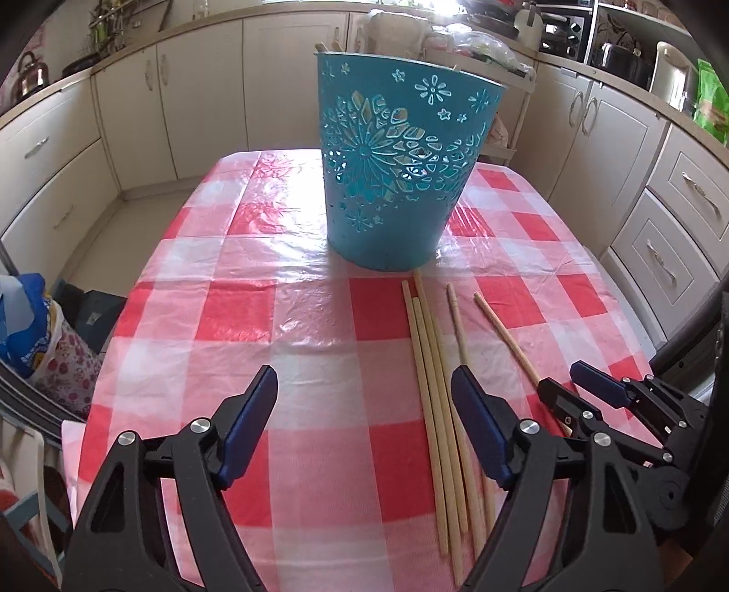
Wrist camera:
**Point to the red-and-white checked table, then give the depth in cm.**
[283, 314], 18.8 centimeters

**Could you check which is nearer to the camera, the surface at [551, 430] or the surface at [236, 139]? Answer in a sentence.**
Of the surface at [551, 430] and the surface at [236, 139], the shallower in depth is the surface at [551, 430].

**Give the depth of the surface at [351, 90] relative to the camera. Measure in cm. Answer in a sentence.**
The picture puts the surface at [351, 90] at a depth of 12.2 centimeters.

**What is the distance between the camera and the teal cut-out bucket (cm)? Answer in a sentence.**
The teal cut-out bucket has a depth from the camera of 14.7 centimeters.

